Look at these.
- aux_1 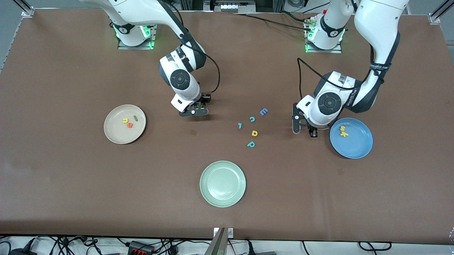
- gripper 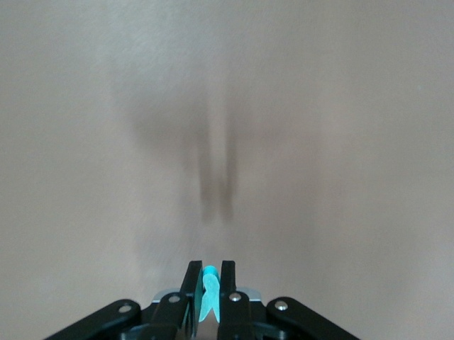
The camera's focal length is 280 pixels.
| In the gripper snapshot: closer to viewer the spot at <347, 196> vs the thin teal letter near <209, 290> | The thin teal letter near <209, 290>. |
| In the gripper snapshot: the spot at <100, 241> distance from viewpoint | 0.203 m. |
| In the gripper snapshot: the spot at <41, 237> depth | 0.195 m. |
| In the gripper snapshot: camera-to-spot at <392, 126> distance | 0.213 m. |
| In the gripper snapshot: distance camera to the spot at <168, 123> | 0.188 m. |
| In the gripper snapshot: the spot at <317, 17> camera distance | 0.184 m. |
